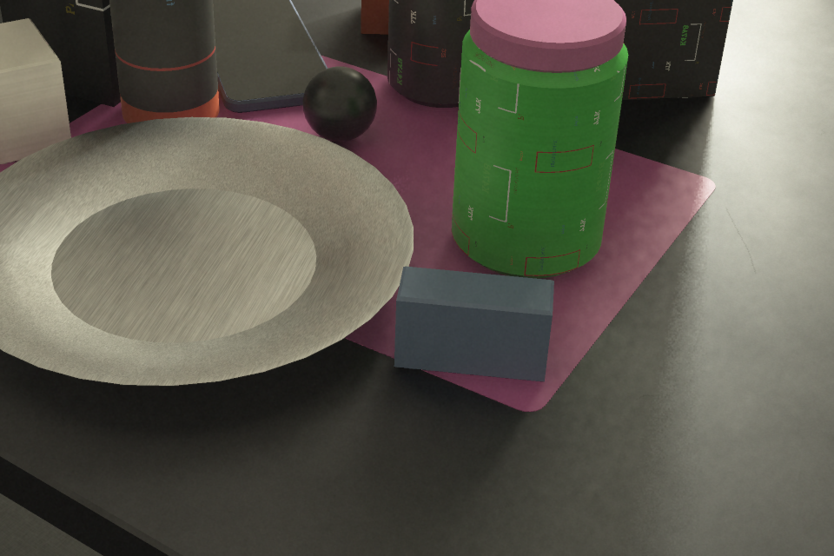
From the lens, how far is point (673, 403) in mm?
601

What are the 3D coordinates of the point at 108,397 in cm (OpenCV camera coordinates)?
(-13.7, 5.3, 59.1)

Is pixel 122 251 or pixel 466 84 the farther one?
pixel 122 251

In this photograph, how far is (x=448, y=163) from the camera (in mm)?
758

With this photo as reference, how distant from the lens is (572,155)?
62.5cm

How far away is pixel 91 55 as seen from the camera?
2.559 ft

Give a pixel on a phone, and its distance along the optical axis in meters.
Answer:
[262, 55], 0.839 meters

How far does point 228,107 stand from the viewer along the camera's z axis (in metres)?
0.795

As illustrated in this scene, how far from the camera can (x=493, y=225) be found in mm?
653

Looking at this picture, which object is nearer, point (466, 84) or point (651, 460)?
point (651, 460)

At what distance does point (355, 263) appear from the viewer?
65.9 cm

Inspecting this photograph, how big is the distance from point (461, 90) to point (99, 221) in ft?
0.668

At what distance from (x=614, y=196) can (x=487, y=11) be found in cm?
16.2

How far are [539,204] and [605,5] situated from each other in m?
0.099

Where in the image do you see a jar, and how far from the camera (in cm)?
(537, 132), 61.5 cm

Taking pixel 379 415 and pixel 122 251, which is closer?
pixel 379 415

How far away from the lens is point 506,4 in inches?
24.54

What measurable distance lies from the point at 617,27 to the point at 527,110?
56 millimetres

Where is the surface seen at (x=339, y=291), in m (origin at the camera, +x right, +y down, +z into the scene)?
(-0.037, 0.006, 0.641)
